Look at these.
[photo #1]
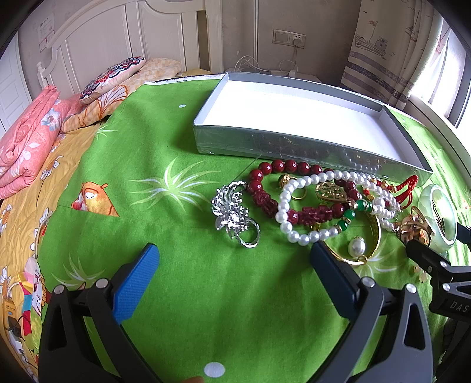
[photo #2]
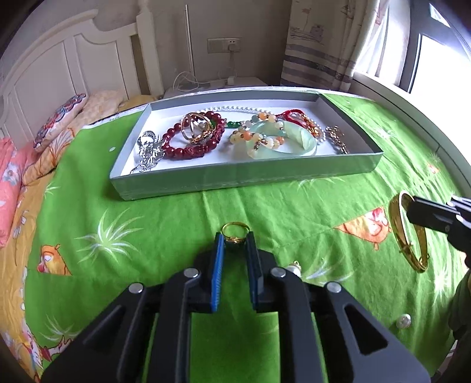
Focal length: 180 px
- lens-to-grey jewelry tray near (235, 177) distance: 0.15 m.
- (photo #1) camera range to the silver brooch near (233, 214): 0.12 m.
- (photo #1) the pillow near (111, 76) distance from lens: 0.51 m.
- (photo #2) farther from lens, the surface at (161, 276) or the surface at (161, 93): The surface at (161, 93).
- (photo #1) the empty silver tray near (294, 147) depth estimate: 0.15 m.
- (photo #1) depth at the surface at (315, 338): 0.08 m.
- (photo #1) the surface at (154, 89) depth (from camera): 0.29 m.
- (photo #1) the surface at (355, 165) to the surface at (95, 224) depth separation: 0.03 m.
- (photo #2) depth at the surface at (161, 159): 0.19 m.
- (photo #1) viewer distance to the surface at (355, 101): 0.23 m.
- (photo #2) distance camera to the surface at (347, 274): 0.11 m.
